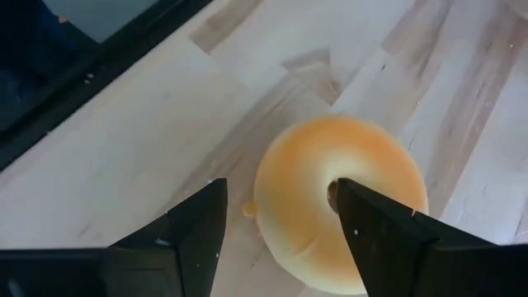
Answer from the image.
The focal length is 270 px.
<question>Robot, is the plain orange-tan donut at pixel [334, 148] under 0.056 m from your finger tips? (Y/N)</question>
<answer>Y</answer>
